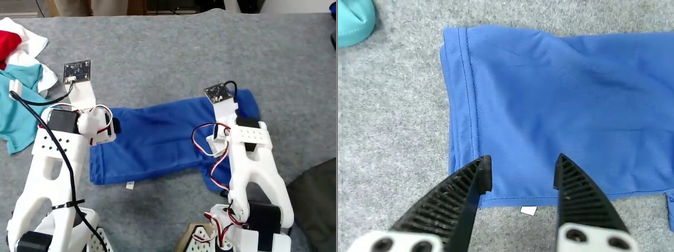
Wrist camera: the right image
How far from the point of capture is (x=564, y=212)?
8.6 centimetres

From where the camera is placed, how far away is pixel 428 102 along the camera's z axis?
8.05 inches

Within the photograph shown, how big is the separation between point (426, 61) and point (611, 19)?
0.160 m

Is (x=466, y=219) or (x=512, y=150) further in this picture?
(x=512, y=150)

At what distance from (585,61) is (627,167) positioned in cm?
10.6

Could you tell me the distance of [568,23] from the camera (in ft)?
0.666

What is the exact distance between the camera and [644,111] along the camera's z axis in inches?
8.54

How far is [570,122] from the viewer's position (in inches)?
8.44

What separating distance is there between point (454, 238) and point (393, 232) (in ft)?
0.062

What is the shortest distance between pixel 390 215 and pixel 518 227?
0.382 feet

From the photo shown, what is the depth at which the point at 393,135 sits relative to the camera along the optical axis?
20.6 cm

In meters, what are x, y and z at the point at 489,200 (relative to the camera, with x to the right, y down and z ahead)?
(-0.010, 0.070, 0.215)

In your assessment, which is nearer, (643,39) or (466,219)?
(466,219)

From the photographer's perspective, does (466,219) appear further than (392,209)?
No

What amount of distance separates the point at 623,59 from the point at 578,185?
153 mm

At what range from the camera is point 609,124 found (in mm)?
217

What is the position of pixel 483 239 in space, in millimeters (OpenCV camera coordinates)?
(-16, 109, 225)

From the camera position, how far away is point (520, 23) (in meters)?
0.201

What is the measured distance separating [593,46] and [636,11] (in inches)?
1.89

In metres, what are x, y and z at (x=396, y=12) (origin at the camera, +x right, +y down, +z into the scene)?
(-0.083, -0.089, 0.193)

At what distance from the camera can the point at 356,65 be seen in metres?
0.196
